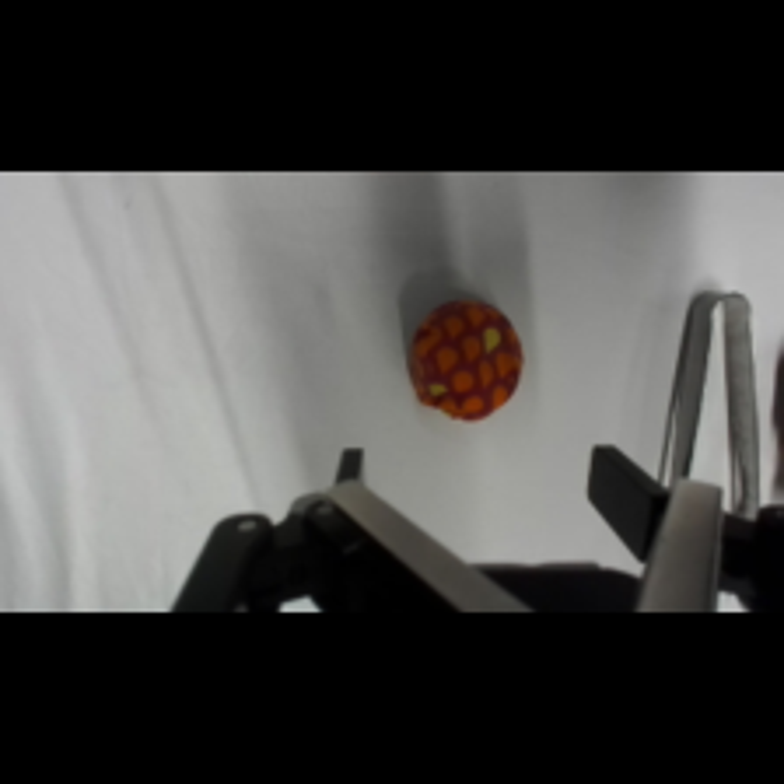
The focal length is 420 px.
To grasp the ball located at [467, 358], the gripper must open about 2.3 in.
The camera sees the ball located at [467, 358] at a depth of 8.6 in.
